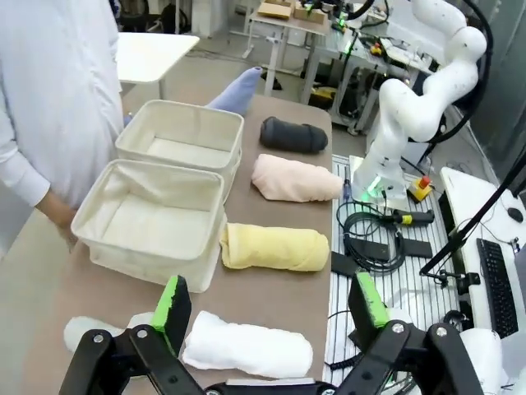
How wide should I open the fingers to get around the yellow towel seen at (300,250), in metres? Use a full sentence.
For the yellow towel seen at (300,250), the width is 0.087m.

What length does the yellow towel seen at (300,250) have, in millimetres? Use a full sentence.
At full length, the yellow towel seen at (300,250) measures close to 234mm.

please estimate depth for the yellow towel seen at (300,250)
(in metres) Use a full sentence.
The yellow towel seen at (300,250) is at a depth of 0.611m.

